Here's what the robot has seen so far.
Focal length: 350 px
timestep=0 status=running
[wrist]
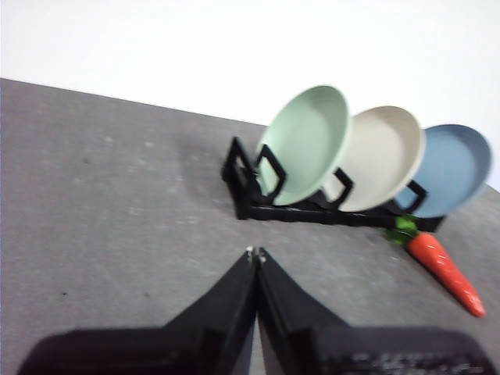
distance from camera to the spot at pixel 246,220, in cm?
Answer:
~51.7 cm.
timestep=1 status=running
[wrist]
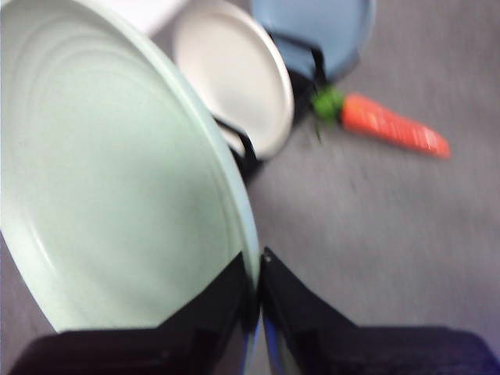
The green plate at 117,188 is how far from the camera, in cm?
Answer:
~17.4 cm.
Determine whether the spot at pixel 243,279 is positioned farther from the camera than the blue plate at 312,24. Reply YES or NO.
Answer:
NO.
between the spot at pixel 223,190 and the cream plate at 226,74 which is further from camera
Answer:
The cream plate at 226,74.
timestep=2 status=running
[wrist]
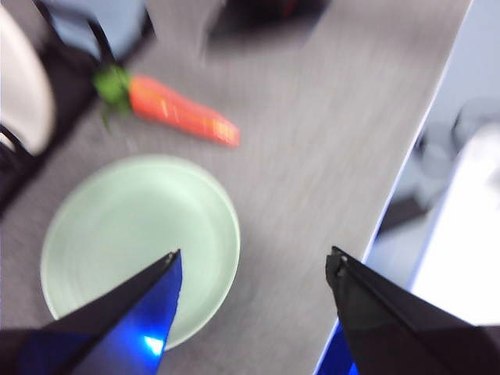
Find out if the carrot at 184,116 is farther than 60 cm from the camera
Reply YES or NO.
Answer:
NO.
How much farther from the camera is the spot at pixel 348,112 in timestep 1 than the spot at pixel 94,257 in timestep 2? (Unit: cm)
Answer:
7.6 cm.
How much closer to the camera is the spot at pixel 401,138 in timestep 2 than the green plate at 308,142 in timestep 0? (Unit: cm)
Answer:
13.7 cm.
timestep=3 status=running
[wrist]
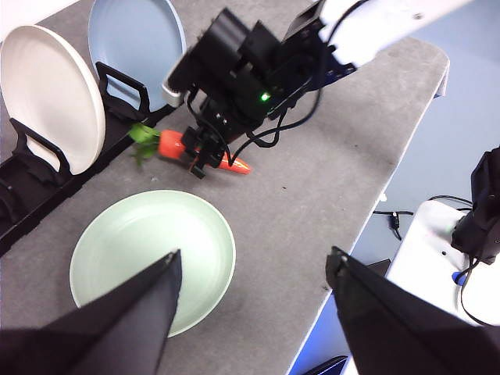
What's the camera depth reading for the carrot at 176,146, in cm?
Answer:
~53.3 cm.
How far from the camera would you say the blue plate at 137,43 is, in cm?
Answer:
~57.3 cm.
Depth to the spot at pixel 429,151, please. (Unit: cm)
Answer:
~154.7 cm.
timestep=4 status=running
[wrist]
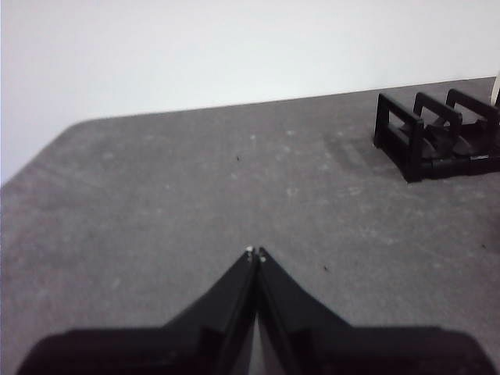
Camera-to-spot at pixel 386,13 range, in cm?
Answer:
~71.3 cm.
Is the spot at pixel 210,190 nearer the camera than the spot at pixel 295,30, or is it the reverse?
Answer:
The spot at pixel 210,190.
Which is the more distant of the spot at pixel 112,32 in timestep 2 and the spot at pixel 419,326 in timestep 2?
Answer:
The spot at pixel 112,32 in timestep 2.
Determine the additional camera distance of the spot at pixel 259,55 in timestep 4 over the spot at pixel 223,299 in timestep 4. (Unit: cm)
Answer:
~63.9 cm.
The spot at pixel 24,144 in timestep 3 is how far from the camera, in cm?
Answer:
~50.5 cm.
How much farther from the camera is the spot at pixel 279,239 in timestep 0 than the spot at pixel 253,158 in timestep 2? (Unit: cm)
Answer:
8.0 cm.
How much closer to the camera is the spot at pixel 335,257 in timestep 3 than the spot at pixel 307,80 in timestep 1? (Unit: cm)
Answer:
39.3 cm.
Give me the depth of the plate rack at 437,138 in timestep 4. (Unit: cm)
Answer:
~47.4 cm.
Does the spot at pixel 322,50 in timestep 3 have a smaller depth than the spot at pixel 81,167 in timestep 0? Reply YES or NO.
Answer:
YES.
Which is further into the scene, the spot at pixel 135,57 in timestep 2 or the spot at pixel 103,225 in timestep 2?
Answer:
The spot at pixel 135,57 in timestep 2.
